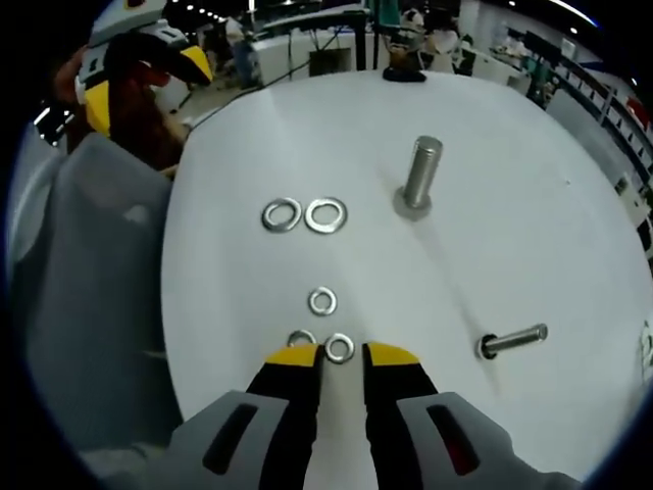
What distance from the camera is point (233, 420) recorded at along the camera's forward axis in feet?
0.145

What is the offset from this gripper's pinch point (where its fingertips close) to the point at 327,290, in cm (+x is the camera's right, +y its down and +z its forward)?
(-0.9, -3.4, 2.0)

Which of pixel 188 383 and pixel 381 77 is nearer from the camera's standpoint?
pixel 188 383

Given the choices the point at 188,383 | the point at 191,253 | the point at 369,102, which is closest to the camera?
the point at 188,383

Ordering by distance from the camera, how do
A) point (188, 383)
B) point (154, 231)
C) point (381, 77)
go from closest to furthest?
point (188, 383) → point (154, 231) → point (381, 77)

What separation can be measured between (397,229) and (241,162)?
19.4 centimetres

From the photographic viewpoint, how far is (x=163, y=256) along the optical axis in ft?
0.564

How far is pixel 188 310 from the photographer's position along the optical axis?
0.470 feet

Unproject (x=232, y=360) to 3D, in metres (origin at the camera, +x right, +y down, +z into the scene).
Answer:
(-0.071, 0.078, 0.124)

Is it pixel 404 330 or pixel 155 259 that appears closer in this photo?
pixel 404 330

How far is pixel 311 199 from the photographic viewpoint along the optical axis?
7.40 inches

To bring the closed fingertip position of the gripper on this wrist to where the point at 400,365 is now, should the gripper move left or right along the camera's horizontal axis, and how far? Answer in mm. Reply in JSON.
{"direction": "right", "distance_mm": 24}

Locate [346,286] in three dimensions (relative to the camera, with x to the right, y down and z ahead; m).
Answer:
(0.009, 0.026, 0.147)

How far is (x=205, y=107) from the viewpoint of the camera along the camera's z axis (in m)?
2.516

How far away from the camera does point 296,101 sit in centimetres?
30.9

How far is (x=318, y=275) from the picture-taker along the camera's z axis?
0.500 ft

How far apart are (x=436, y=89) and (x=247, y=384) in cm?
56.9

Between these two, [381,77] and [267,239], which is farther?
[381,77]

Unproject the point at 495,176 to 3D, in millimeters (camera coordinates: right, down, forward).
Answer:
(194, -88, 196)

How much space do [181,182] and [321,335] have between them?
264mm

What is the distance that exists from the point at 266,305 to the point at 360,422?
0.101m

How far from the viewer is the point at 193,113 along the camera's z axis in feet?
8.172

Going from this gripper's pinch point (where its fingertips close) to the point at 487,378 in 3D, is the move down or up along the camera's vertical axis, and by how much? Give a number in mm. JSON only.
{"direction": "down", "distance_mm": 29}

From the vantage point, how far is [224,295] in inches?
5.86

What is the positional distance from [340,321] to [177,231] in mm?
190

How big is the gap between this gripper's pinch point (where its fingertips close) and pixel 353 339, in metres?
0.010

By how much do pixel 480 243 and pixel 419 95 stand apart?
0.330 meters
